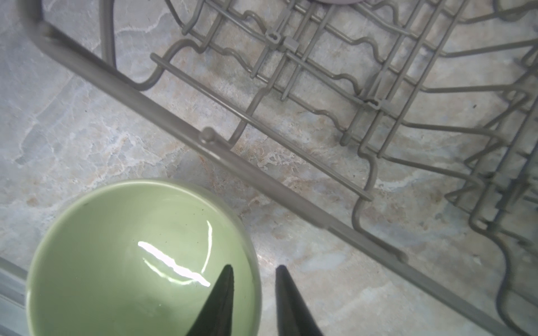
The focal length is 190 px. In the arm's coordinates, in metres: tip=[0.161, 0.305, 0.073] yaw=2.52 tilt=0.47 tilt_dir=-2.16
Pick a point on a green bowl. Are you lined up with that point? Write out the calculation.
Green bowl: pixel (133, 254)
Spot straight below the gripper: (253, 233)
Gap right in the image ≈ -0.074 m
Gap up in the image ≈ 0.000 m
Image right, in the arm's axes = (cos(yaw), sin(yaw)) = (cos(2.52), sin(2.52)) = (-0.813, 0.582)
Image up, in the arm's axes = (-sin(yaw), cos(yaw)) = (-0.582, -0.813)
Move = gap right · image right + gap up · image up = -0.074 · (-0.813, 0.582) + 0.000 · (-0.582, -0.813) = (0.060, -0.043) m
Target = tip + move = (0.161, 0.305) + (0.060, -0.043) = (0.221, 0.262) m
Length of the move = √(0.060² + (-0.043)²) = 0.074 m
Lined up (within 0.02 m)? 0.074 ≥ 0.02, so no
